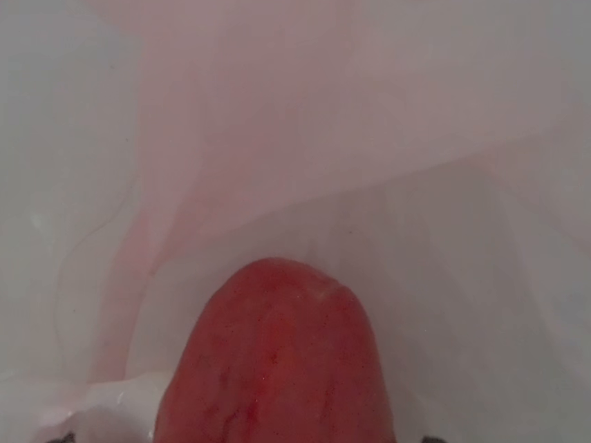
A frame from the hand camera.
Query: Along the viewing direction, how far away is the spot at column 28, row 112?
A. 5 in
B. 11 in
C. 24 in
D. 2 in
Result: A.
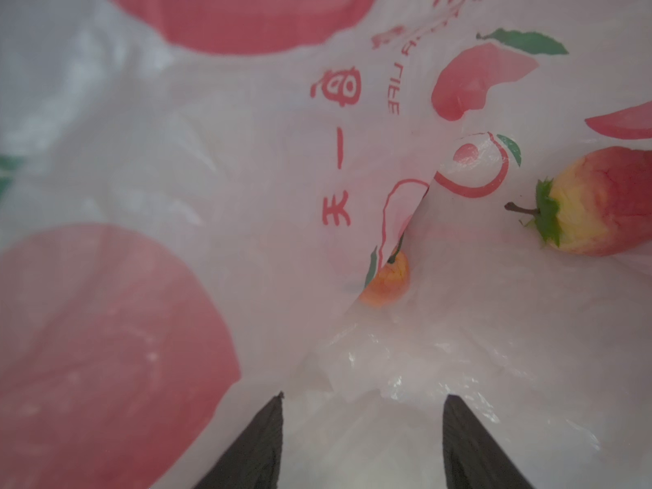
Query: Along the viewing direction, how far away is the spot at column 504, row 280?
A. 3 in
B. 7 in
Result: B.
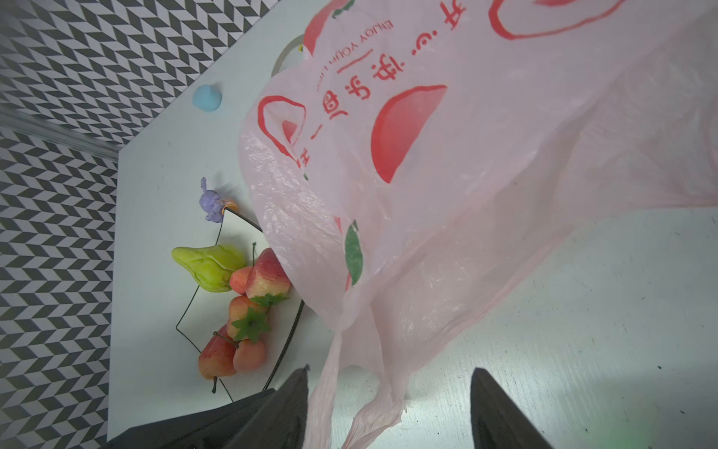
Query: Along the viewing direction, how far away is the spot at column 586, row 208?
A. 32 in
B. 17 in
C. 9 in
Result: C.
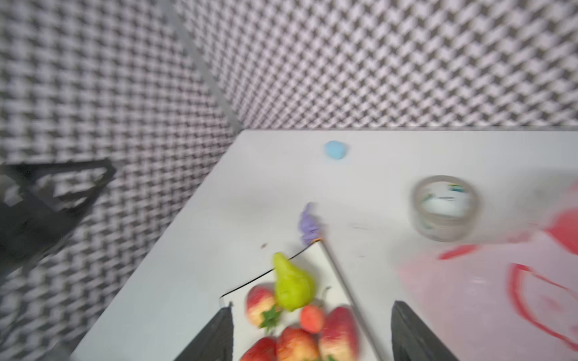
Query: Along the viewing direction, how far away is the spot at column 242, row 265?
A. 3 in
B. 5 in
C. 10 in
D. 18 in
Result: D.
